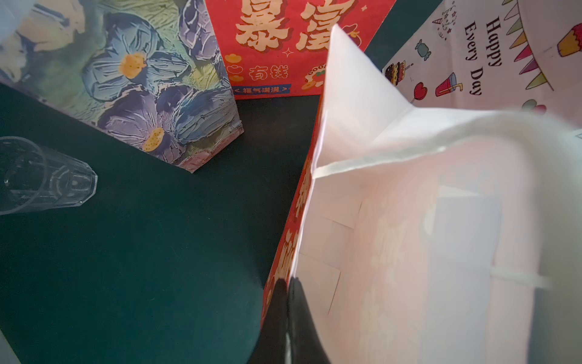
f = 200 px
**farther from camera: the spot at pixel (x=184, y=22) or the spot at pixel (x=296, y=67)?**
spot at pixel (x=296, y=67)

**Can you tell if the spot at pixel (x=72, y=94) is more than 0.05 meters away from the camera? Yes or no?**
Yes.

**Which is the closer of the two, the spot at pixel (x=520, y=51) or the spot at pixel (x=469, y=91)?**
spot at pixel (x=520, y=51)

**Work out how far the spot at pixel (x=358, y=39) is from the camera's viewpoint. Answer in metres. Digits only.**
0.270

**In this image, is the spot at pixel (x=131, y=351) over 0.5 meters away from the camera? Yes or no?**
No.

